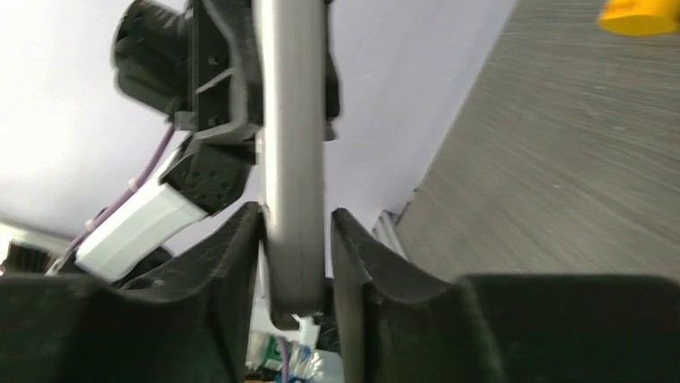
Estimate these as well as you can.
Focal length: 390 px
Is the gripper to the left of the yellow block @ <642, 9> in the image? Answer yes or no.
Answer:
yes
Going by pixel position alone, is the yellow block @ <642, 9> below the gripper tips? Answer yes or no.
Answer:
No.
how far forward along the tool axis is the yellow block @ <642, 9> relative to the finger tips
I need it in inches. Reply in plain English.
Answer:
The yellow block @ <642, 9> lies ahead of the gripper tips, along the gripper axis, by 8.4 inches.
